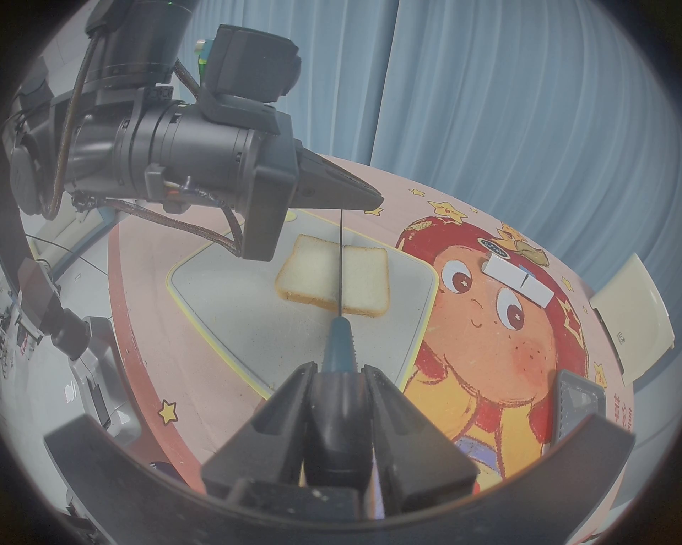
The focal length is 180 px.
| depth reading for pixel (238, 196) | 7.7 cm |
| pixel (424, 237) vs pixel (440, 347) nearer camera | pixel (440, 347) |
| nearer of pixel (465, 262) and pixel (288, 197) | pixel (288, 197) |
| lens-to-pixel (217, 286) distance | 16.1 cm |
